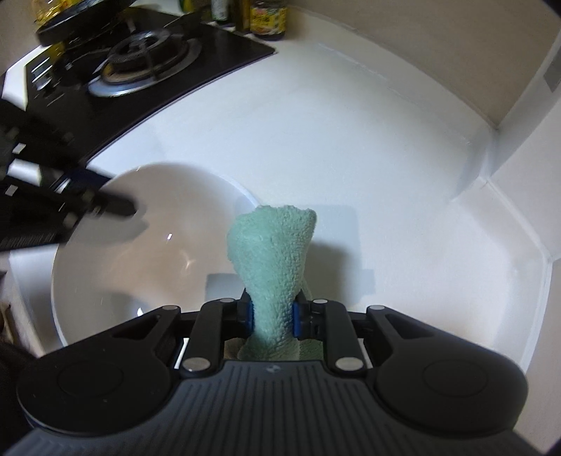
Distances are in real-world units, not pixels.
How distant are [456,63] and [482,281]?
30.4 cm

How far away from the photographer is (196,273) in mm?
199

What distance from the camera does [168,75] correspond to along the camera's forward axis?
0.32 meters

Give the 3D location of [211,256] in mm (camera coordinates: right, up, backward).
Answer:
(-46, -21, -195)

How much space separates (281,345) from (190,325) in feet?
0.12

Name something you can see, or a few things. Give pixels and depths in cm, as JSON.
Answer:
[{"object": "green cloth", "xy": [270, 253], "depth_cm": 12.1}, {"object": "black gas stove", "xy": [140, 59], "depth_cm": 29.7}]

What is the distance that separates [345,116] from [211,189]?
226 mm

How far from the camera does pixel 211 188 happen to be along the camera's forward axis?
16.6 centimetres

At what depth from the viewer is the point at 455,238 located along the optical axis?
0.24 metres

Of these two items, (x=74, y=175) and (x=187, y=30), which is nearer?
(x=74, y=175)

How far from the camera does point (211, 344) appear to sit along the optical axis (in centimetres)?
6.6

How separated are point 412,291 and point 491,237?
0.500 feet

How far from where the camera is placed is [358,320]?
9.1 centimetres

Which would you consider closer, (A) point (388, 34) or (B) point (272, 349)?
(B) point (272, 349)

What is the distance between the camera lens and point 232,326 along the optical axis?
0.10 m

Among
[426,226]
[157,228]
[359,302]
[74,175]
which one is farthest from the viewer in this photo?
[426,226]

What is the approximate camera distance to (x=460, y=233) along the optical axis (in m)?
0.25

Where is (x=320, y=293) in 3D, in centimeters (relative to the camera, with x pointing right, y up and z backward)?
(4.1, -5.4, -21.3)
